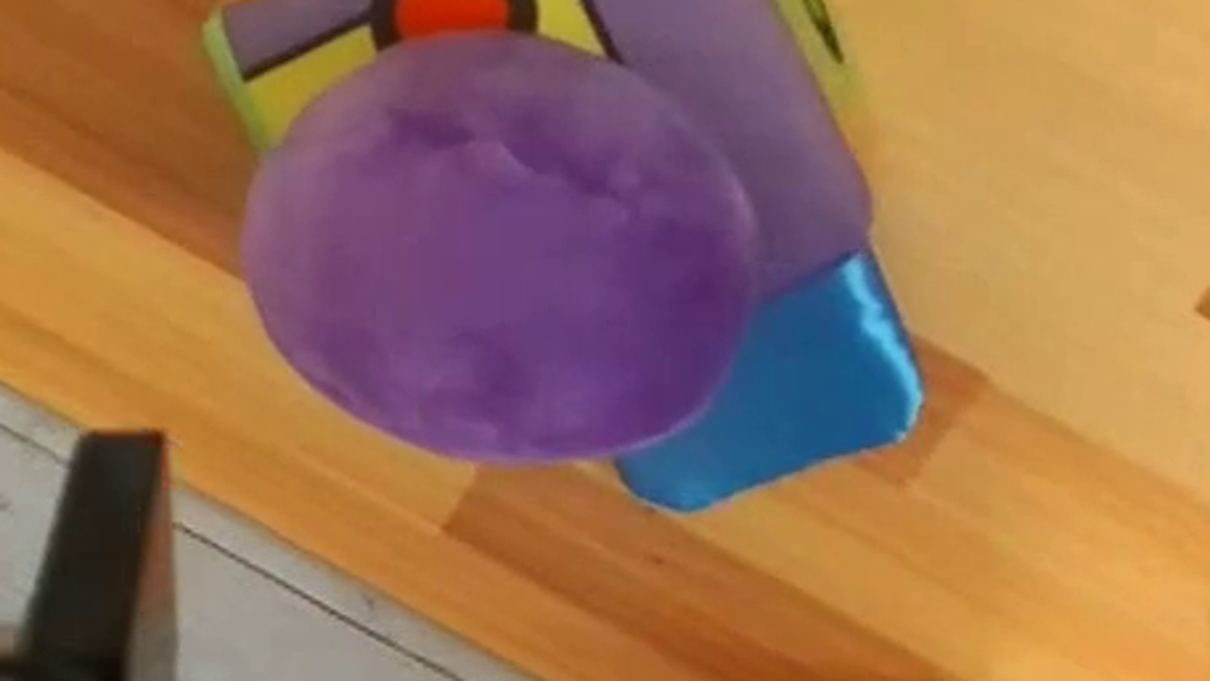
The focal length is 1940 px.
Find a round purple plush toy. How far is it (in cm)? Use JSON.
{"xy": [507, 229], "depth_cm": 24.0}
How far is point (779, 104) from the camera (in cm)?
27.9
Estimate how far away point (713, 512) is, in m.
0.402
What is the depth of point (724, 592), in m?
0.409
